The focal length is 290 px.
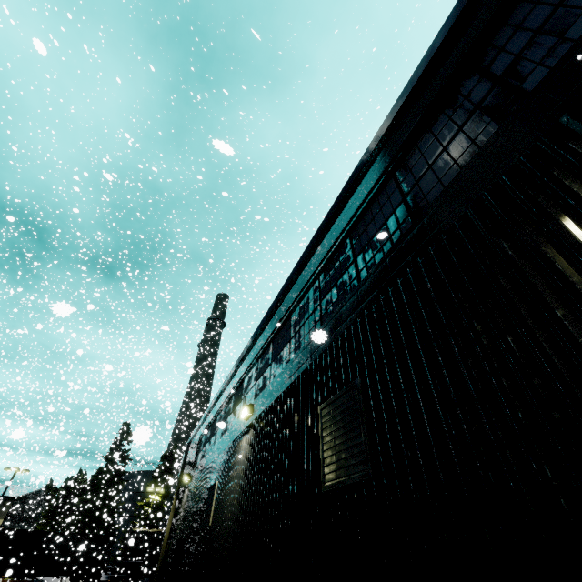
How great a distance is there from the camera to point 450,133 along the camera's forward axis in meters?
3.46

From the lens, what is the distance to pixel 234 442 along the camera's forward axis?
8023 millimetres

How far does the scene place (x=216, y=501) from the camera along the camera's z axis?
25.9ft

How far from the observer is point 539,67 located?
2578mm

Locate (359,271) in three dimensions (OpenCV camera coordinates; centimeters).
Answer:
(107, -31, 454)

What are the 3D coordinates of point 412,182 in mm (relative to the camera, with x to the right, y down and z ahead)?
(1630, -1459, 3908)

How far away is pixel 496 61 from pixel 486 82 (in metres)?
0.21

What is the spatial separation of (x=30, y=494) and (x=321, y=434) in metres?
59.1

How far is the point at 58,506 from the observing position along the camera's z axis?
39.4 metres

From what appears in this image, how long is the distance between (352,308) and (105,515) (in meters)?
13.9

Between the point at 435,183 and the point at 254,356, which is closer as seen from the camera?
the point at 435,183

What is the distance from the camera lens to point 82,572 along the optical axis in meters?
31.8

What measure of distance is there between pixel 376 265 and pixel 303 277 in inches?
112

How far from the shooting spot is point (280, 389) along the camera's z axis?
585 cm

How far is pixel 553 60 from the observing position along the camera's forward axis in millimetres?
2473

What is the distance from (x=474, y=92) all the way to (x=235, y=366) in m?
9.51

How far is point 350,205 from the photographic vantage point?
17.3ft

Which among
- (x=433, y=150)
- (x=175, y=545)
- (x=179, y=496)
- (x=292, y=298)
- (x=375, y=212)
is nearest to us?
(x=433, y=150)

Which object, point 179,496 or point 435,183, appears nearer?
point 435,183

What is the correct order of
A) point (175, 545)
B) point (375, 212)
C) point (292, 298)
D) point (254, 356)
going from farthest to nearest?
point (175, 545), point (254, 356), point (292, 298), point (375, 212)

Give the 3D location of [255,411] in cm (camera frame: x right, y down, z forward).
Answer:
(-87, 292, 704)

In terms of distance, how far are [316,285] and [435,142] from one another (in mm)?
3278

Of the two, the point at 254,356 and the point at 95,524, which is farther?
the point at 95,524
